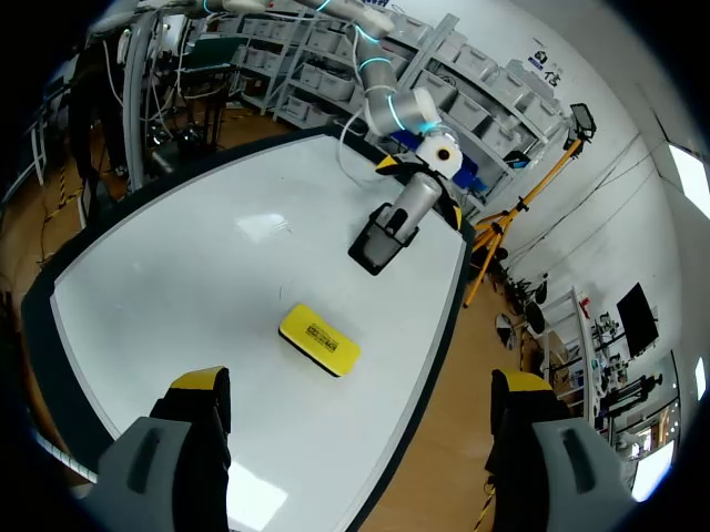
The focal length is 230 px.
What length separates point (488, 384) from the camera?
1.431m

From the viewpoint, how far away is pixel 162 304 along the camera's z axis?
0.234 metres

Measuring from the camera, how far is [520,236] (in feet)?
6.861

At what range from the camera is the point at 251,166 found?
17.78 inches

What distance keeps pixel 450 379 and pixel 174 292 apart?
1.522 metres

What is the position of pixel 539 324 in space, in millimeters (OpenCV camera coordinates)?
(1482, 437, 1487)

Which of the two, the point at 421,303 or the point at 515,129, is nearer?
the point at 421,303

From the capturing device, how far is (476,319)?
68.90 inches

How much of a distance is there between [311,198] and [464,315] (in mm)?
1624

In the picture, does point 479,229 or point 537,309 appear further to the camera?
point 479,229

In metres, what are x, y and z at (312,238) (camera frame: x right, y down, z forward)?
(-0.088, -0.059, 0.417)

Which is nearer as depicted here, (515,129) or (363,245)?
(363,245)

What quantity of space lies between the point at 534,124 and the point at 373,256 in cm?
181.7

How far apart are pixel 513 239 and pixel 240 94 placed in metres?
3.726

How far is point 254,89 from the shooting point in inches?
80.16

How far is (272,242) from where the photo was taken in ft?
1.230

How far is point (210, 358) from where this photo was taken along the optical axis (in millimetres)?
235
